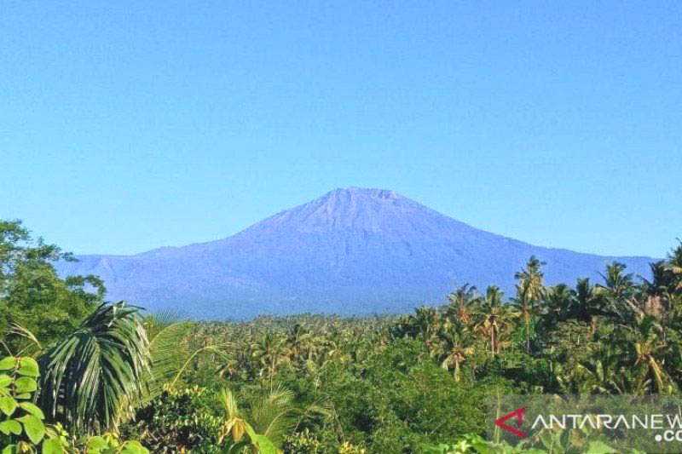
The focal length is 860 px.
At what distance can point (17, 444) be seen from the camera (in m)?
3.09

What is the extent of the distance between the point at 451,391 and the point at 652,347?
1827 cm

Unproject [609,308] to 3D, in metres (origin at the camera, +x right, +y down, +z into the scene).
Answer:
(20.08, 6.11, 64.38)

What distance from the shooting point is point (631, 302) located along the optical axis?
5769 centimetres

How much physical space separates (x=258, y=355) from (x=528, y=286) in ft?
84.4

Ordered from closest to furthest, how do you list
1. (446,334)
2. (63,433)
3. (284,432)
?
1. (63,433)
2. (284,432)
3. (446,334)

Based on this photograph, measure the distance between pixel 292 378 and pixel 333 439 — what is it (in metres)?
16.1

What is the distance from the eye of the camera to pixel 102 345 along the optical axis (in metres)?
7.10

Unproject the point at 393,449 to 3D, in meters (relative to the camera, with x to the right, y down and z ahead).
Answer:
(1.66, 7.04, 27.30)

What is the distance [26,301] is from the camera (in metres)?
36.9

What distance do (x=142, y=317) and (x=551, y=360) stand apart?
1822 inches

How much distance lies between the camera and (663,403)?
39969 mm

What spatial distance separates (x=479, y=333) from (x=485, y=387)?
93.8 feet

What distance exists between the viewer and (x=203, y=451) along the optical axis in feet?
51.5

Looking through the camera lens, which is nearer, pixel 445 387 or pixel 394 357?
pixel 445 387

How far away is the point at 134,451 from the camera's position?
3.10 metres

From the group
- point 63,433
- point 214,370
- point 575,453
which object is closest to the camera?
point 575,453

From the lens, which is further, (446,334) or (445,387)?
(446,334)

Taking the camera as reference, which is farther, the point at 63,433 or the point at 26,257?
the point at 26,257

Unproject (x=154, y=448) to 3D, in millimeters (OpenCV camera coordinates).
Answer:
(-3422, 4072, 15844)

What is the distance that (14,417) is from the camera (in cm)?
304

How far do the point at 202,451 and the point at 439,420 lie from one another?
16.7m

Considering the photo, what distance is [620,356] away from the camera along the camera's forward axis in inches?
1848
